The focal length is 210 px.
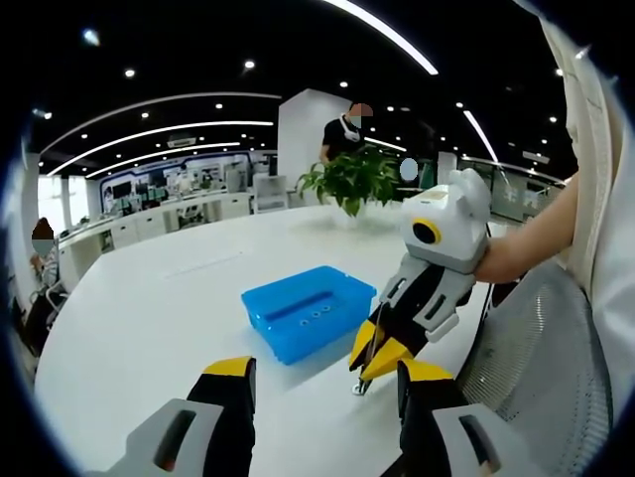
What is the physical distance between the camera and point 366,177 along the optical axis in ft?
2.324

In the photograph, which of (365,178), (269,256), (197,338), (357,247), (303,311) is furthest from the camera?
(365,178)

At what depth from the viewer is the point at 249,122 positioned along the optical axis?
394.1 centimetres

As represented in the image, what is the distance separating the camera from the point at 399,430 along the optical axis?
0.147 m

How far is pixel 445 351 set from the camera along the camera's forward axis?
9.57 inches

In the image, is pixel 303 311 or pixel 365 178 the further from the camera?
pixel 365 178

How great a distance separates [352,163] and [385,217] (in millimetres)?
445

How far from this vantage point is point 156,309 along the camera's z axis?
0.301 metres

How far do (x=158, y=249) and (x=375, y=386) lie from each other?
847 millimetres

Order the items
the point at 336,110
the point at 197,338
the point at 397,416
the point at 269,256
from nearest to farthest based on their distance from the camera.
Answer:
1. the point at 397,416
2. the point at 197,338
3. the point at 269,256
4. the point at 336,110

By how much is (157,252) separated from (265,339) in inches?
25.84

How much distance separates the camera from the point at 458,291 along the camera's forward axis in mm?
152

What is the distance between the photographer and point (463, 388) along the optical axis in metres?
0.180

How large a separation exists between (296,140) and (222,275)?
125.75 inches

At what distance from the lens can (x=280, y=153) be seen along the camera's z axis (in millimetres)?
3399

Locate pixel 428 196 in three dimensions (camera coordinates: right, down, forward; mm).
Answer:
(83, -52, 156)

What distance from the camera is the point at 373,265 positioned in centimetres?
51.4

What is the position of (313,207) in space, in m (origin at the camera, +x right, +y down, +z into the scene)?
(-0.107, -0.339, 1.344)

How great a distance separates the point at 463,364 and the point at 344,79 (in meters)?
3.633

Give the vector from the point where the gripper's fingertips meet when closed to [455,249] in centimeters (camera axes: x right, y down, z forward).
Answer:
(9.8, -6.6, 3.0)

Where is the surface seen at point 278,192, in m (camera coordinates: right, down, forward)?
(-0.727, -0.948, 2.817)

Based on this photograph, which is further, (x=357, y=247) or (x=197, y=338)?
(x=357, y=247)

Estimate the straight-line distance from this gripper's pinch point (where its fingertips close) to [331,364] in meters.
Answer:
0.142

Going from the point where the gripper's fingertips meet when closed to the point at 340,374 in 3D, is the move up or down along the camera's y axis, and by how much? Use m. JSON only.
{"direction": "down", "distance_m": 0.079}

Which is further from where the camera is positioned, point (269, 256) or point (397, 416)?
point (269, 256)

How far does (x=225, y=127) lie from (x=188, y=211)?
2.499 m

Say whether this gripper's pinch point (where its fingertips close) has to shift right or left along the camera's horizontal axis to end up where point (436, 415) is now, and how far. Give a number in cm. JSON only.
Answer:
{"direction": "right", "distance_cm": 3.4}
